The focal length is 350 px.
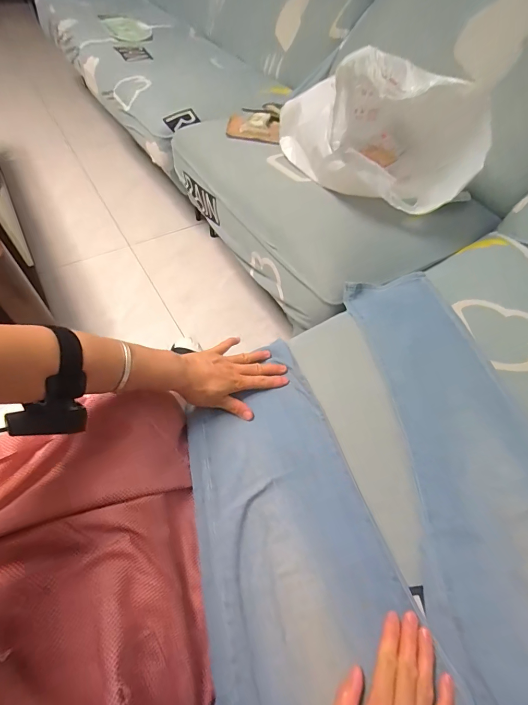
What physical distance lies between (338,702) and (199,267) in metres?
1.129

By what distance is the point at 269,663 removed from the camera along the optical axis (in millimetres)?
363

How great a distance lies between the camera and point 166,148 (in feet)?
3.593

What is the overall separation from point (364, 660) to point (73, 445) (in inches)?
15.38

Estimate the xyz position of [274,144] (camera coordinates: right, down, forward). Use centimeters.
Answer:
(2.8, -57.4, 96.9)

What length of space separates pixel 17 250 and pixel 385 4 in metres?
1.283

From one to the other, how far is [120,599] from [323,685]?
223mm

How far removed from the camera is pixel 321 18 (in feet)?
3.758

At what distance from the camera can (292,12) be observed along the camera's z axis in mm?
1163

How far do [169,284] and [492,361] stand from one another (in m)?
0.997

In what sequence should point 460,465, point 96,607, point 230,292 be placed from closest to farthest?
point 96,607
point 460,465
point 230,292

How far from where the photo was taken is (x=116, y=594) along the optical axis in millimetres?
334

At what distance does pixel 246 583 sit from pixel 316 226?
0.767 meters

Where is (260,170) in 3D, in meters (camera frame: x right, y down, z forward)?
(-0.010, -0.482, 0.928)

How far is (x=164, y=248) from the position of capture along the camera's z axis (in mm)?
1292

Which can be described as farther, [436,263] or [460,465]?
[436,263]

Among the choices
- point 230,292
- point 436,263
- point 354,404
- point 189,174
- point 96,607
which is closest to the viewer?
point 96,607

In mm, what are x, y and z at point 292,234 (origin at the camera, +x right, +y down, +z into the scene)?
(74, -300, 892)

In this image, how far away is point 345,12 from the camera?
110.8cm

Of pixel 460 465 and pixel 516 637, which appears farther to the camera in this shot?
pixel 460 465

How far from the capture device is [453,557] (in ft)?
1.353

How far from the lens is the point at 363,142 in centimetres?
101.5

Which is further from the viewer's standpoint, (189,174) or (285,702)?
(189,174)
